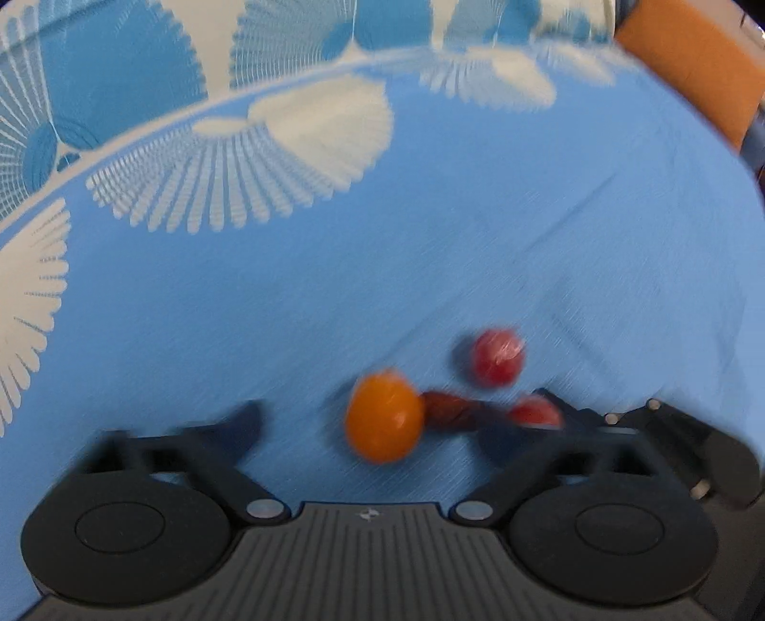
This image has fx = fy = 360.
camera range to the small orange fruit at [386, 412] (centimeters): 14.4
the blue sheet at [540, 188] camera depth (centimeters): 25.5
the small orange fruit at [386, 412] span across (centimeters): 3.4
